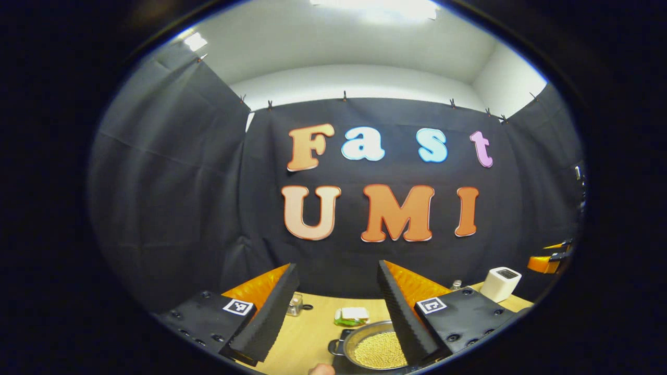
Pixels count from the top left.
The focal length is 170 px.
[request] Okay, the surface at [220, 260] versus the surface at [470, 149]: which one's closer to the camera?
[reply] surface at [220, 260]
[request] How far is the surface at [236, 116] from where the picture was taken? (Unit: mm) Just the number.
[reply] 868
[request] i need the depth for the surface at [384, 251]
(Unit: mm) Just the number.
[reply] 730
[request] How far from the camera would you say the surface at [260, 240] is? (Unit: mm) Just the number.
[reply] 871
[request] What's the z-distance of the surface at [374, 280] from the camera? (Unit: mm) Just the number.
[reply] 707
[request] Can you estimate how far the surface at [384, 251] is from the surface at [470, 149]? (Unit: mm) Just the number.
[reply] 849
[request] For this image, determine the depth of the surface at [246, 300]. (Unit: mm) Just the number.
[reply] 71
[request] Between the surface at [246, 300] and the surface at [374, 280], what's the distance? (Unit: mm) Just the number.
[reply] 821
